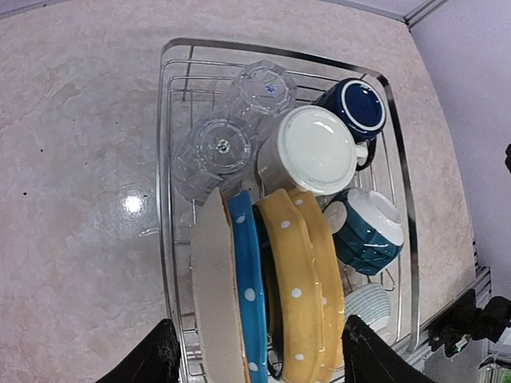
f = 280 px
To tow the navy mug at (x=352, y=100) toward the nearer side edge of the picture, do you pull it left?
no
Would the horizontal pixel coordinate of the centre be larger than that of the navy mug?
no
